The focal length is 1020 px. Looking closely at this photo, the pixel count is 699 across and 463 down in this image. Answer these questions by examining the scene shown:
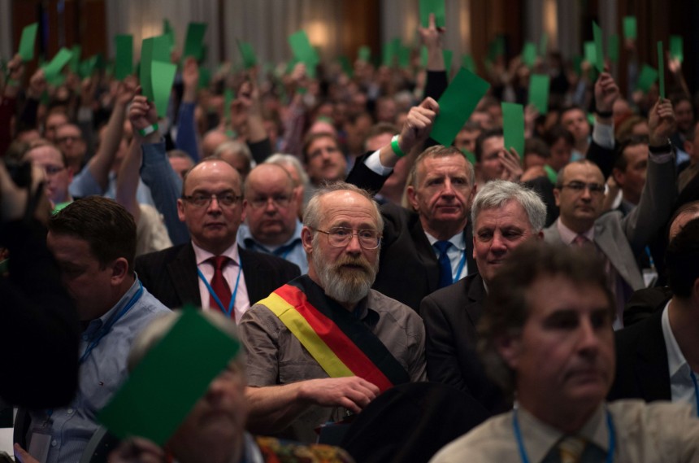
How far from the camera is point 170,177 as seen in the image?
537 centimetres

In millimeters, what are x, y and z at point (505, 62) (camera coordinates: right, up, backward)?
(2813, 3039, -18406)

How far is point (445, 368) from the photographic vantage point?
364cm

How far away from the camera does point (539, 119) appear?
392 inches

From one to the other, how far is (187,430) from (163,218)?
370 centimetres

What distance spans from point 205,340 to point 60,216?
154 centimetres

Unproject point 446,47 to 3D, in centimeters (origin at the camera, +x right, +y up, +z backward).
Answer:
(194, 367, -2047)

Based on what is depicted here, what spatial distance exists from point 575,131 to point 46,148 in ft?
14.7

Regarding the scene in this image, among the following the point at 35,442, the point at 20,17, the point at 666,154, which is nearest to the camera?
the point at 35,442

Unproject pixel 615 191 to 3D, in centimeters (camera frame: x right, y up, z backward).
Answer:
(165, 25, -636)

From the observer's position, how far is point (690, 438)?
2195 mm

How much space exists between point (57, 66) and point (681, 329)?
6.41m

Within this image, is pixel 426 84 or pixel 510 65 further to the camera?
pixel 510 65

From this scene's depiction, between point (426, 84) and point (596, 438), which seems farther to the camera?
point (426, 84)

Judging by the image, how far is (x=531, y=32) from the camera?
68.9 ft

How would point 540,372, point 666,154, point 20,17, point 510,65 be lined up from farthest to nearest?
point 20,17 → point 510,65 → point 666,154 → point 540,372

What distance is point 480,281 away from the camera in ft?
12.7

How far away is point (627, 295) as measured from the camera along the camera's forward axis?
5199mm

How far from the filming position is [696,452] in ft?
7.17

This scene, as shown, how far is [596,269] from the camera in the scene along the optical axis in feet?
7.14

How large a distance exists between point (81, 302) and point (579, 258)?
5.98 ft

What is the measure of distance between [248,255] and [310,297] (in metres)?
1.11

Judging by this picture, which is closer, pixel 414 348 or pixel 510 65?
pixel 414 348
